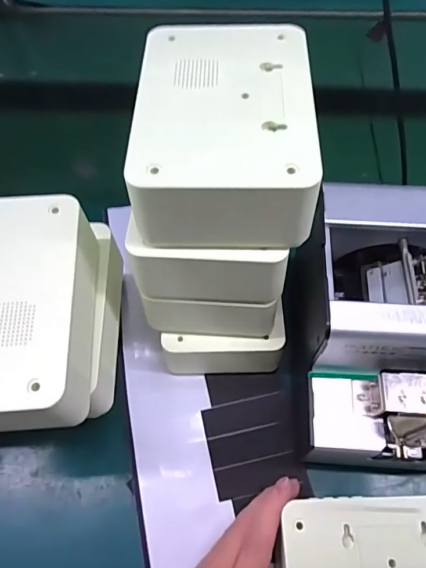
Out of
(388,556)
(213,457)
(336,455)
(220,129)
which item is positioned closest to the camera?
(220,129)

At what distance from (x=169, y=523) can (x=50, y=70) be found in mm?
632

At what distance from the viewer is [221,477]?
357 mm

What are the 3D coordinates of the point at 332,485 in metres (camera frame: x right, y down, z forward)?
(0.099, 0.165, 0.358)

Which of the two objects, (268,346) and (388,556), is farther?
(268,346)

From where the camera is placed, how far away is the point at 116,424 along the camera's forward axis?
37.5 cm

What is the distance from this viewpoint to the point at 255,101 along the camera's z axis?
9.84 inches

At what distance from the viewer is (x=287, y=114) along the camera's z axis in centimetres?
24.4

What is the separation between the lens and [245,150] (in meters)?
0.233

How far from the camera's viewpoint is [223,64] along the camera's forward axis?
0.267m

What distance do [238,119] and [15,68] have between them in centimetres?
56.2

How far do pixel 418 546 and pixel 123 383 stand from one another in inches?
10.00

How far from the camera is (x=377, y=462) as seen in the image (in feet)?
1.057

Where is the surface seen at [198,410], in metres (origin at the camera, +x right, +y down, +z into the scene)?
(-0.013, 0.109, 0.376)

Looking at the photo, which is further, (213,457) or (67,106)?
(67,106)

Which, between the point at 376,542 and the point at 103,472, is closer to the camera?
the point at 376,542

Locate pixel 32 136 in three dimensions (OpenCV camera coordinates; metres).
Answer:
(-0.247, -0.201, 0.596)

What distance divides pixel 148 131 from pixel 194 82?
1.92 inches

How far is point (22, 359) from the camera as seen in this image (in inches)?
9.37

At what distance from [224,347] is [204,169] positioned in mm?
172

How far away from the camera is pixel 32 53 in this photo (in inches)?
26.91

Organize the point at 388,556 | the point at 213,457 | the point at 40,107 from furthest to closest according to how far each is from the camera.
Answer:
the point at 40,107 → the point at 213,457 → the point at 388,556

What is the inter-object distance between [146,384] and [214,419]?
0.223ft
